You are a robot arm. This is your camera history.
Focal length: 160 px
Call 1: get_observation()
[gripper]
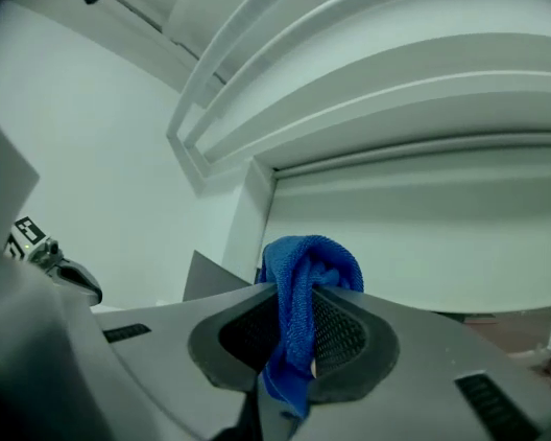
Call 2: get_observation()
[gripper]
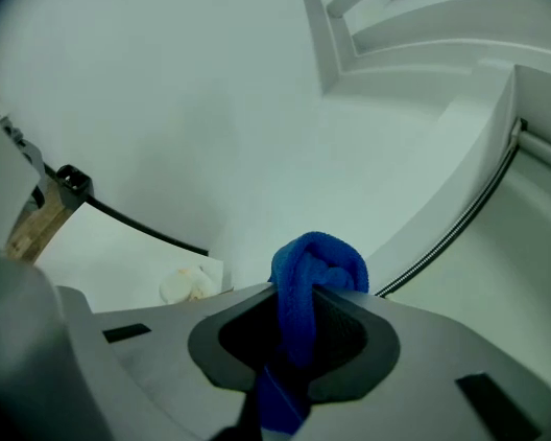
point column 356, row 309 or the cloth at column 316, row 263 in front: point column 356, row 309
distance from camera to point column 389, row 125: 297 millimeters
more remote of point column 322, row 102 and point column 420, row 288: point column 322, row 102
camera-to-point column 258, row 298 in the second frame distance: 85 millimeters
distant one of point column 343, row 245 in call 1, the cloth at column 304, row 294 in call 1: point column 343, row 245 in call 1
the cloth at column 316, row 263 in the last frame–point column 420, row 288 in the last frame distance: 396 millimeters
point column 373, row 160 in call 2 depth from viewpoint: 318 millimeters
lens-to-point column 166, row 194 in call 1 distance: 1278 millimeters
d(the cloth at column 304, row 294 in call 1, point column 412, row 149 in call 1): 679 millimeters
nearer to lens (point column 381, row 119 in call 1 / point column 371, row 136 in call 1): point column 381, row 119 in call 1
